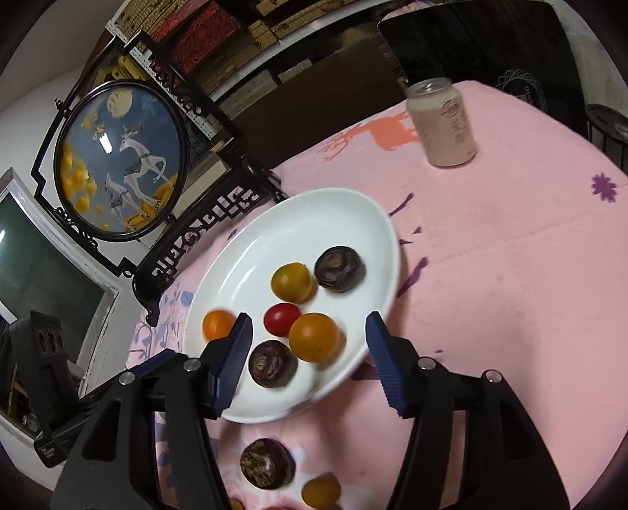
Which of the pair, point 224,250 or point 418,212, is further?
point 224,250

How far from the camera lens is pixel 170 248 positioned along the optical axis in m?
0.42

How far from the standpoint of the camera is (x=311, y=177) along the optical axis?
38.6 cm

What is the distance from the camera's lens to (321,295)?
0.22 metres

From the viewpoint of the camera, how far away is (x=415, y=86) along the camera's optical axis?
0.19 meters

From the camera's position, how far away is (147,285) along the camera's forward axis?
446 mm

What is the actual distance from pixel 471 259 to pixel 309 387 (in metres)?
0.15

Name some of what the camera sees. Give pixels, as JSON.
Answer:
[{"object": "yellow fruit", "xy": [320, 492]}]

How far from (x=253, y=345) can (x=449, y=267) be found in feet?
0.62

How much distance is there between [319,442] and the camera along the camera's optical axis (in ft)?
0.44

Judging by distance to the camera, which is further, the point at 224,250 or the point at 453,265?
the point at 224,250

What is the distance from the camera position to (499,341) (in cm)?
10.9

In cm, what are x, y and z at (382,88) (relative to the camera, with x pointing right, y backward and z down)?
(28.3, -76.3, -66.9)

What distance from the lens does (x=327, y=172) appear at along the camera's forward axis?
1.207ft

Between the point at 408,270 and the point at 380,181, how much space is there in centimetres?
13.9

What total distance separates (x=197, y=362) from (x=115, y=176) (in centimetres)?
42.9

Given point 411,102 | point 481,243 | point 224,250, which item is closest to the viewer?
point 481,243

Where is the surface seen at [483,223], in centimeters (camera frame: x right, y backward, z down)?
(14.3, -16.2, -2.8)
